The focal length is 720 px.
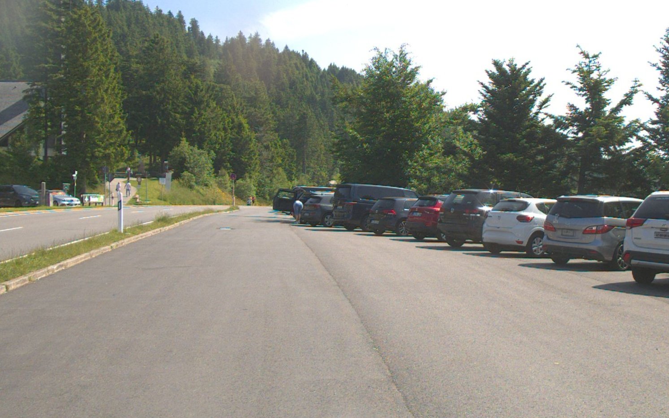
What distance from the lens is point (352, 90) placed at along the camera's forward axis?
50.1m

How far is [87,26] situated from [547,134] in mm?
57902

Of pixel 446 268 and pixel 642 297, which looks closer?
pixel 642 297

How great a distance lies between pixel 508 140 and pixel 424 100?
8103mm

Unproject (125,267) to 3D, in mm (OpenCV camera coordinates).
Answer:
(-3832, 1026, 13609)

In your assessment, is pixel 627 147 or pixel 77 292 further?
pixel 627 147

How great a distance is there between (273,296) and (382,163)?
30492 millimetres

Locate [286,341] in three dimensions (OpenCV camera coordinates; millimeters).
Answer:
(-484, 1273, 7391)

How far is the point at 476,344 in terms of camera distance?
23.8 ft

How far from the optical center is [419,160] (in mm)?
38850

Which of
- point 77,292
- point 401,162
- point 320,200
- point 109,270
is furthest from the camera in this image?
point 401,162

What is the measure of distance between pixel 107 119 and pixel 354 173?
43979 mm

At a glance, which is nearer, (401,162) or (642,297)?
(642,297)

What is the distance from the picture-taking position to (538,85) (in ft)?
107

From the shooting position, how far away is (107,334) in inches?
302

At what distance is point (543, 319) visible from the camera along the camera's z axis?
8.85m

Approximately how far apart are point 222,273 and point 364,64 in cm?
2870

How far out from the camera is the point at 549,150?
32559 mm

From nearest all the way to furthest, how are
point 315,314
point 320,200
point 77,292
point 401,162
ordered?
point 315,314 → point 77,292 → point 320,200 → point 401,162

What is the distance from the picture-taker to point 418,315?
348 inches

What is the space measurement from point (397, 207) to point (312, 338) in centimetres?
1959

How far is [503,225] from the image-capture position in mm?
18724

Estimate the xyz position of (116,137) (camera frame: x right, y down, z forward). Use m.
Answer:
(-23.15, -7.29, 78.31)
